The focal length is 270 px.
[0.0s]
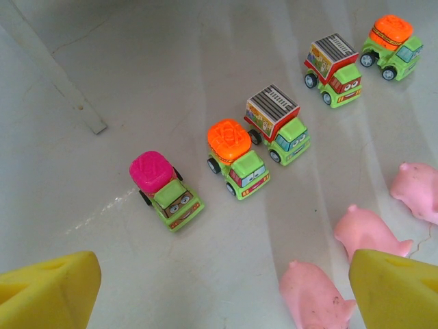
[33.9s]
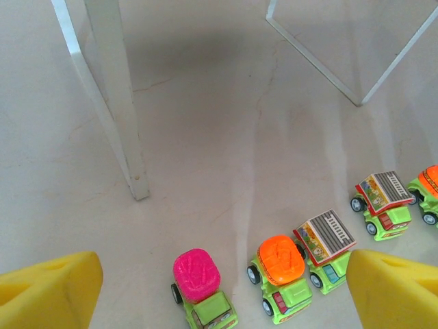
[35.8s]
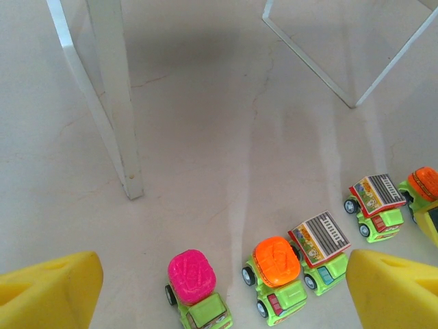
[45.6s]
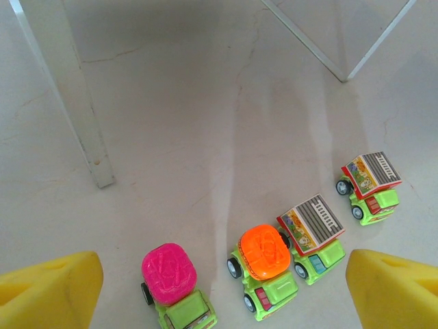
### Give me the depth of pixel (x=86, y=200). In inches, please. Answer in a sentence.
Pixel (x=86, y=200) sits 7.1 inches from the camera.

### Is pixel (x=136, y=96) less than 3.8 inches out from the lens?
nope

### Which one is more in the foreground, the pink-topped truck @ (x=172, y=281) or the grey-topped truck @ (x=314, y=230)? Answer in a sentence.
From the camera's viewpoint, the closer of the pink-topped truck @ (x=172, y=281) and the grey-topped truck @ (x=314, y=230) is the pink-topped truck.

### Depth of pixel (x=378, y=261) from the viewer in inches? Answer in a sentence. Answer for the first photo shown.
Pixel (x=378, y=261) appears at a camera distance of 3.1 inches.

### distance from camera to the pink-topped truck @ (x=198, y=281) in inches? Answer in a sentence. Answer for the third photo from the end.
The range from the camera to the pink-topped truck @ (x=198, y=281) is 6.2 inches.

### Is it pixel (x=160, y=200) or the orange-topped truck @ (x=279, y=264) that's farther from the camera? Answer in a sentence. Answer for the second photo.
Of the pair pixel (x=160, y=200) and the orange-topped truck @ (x=279, y=264), the one farther out is pixel (x=160, y=200).

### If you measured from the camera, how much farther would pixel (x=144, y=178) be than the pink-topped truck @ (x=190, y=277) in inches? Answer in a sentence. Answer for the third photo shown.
Depth-wise, pixel (x=144, y=178) exceeds the pink-topped truck @ (x=190, y=277) by 2.7 inches.

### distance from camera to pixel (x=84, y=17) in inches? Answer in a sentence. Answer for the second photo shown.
Looking through the camera, pixel (x=84, y=17) is about 13.6 inches away.

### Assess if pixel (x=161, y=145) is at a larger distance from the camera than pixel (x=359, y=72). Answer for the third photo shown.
nope

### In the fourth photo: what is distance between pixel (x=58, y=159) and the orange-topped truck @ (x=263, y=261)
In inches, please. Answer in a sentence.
The estimated distance from the orange-topped truck @ (x=263, y=261) to pixel (x=58, y=159) is 6.2 inches.

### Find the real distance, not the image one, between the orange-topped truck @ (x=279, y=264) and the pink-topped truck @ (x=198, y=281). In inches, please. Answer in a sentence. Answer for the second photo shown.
The distance separating the orange-topped truck @ (x=279, y=264) and the pink-topped truck @ (x=198, y=281) is roughly 2.1 inches.

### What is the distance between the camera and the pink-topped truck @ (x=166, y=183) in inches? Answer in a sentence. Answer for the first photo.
The estimated depth of the pink-topped truck @ (x=166, y=183) from the camera is 6.8 inches.

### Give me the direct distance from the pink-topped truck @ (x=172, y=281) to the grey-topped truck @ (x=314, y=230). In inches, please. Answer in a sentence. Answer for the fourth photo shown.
Measured in 3D, the distance from the pink-topped truck @ (x=172, y=281) to the grey-topped truck @ (x=314, y=230) is 3.5 inches.

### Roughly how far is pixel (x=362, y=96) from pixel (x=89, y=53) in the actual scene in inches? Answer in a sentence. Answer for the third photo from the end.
A string stretched from pixel (x=362, y=96) to pixel (x=89, y=53) would measure 13.3 inches.

